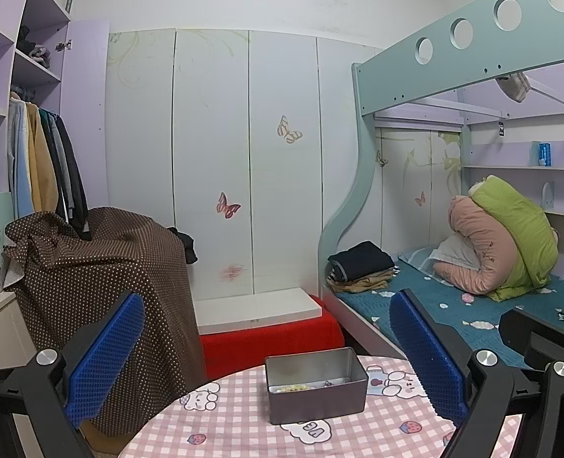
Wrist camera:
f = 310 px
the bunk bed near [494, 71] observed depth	0.74m
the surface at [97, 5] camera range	1.17m
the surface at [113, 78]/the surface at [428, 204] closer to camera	the surface at [113, 78]
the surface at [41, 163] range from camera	0.88m
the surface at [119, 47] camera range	1.27m
